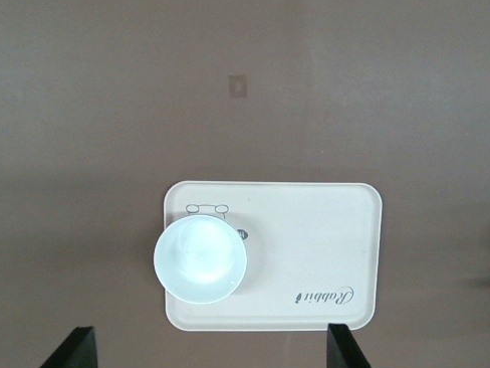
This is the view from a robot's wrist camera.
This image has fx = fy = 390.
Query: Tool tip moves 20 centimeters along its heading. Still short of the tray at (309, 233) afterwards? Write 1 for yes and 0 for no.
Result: 1
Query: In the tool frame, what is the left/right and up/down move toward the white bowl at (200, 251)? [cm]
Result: Left: 4.3 centimeters / down: 6.3 centimeters
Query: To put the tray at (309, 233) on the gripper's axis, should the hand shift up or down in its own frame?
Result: Down
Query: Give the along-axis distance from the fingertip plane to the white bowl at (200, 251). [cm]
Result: Roughly 37.2 centimeters
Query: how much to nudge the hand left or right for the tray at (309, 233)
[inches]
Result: Right: 4.4 inches
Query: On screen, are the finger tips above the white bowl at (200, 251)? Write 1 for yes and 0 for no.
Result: 0
